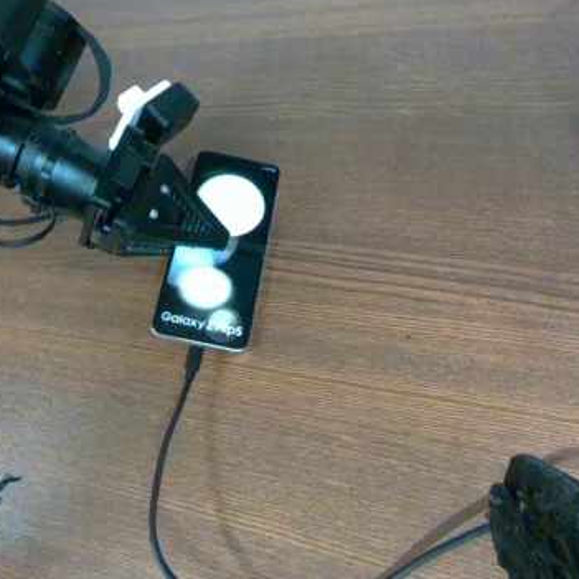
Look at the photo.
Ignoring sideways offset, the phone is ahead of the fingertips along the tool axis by 29.1 cm.
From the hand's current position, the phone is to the left.
